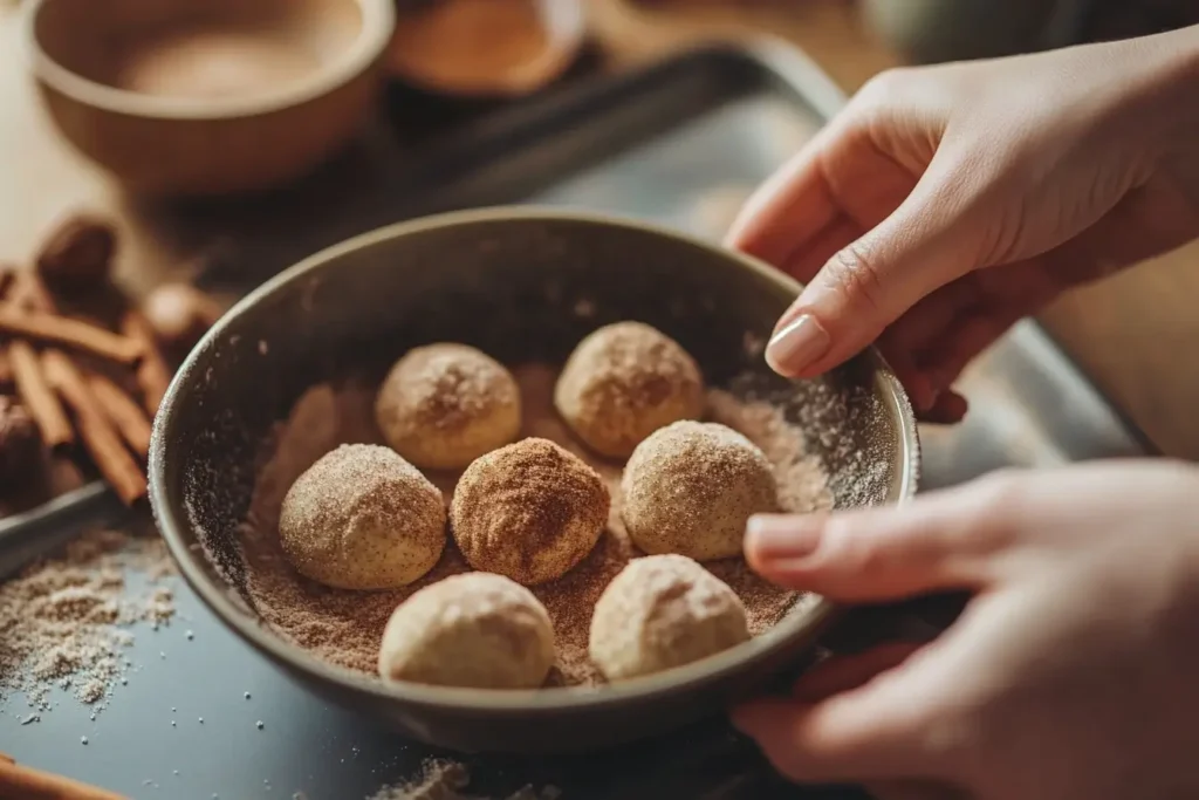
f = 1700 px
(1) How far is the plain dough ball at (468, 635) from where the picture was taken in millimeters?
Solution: 427 millimetres.
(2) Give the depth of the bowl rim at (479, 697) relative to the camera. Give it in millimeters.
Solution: 403 millimetres.
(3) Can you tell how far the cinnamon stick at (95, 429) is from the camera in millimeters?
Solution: 536 millimetres.
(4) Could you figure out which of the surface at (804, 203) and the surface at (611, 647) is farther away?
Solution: The surface at (804, 203).
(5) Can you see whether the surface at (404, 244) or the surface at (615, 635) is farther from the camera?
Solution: The surface at (404, 244).
